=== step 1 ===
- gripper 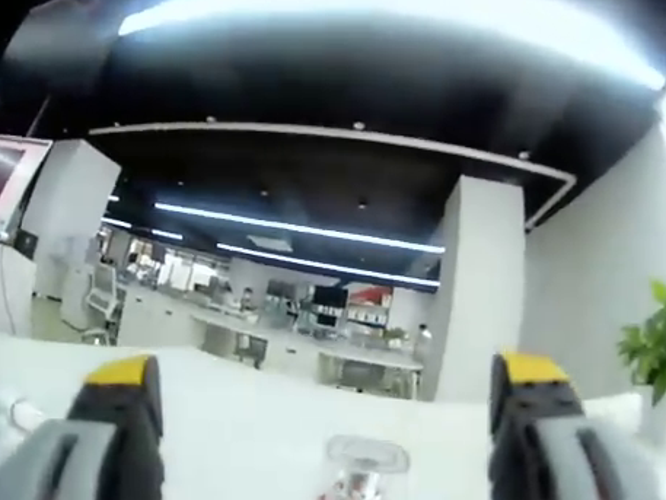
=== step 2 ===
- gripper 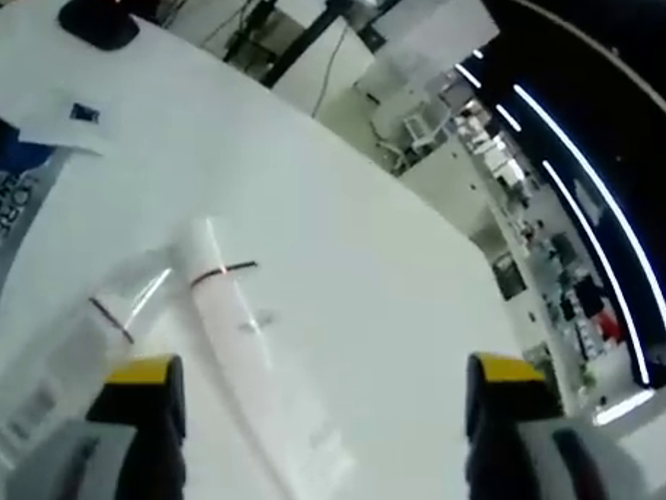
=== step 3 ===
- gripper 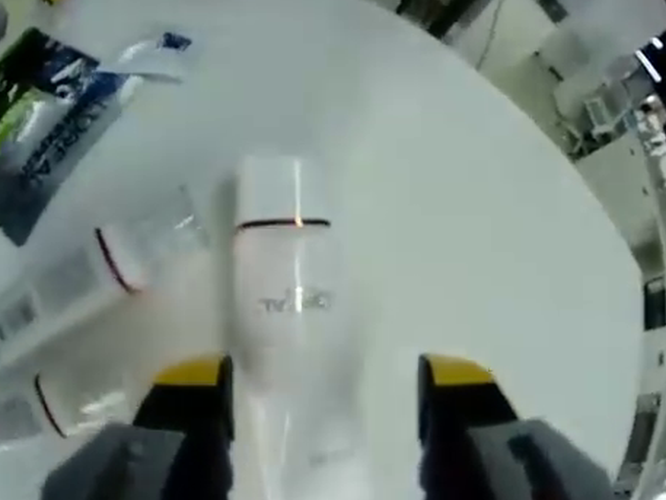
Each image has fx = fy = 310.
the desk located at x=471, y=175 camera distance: 22 centimeters
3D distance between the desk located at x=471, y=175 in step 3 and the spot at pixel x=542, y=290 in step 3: 13 centimeters
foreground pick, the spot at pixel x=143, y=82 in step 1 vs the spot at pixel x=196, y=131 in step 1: The spot at pixel x=143, y=82 in step 1
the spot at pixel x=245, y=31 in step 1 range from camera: 172 centimeters
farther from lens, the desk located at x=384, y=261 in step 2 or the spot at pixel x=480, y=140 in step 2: The spot at pixel x=480, y=140 in step 2
